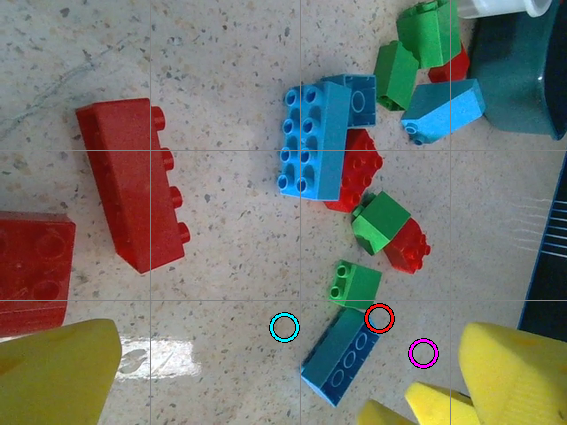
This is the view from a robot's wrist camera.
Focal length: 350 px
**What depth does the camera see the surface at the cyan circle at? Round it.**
9 inches

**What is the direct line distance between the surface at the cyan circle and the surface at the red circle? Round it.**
5 inches

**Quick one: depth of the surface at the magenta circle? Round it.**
15 inches

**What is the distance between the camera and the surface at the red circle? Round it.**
12 inches

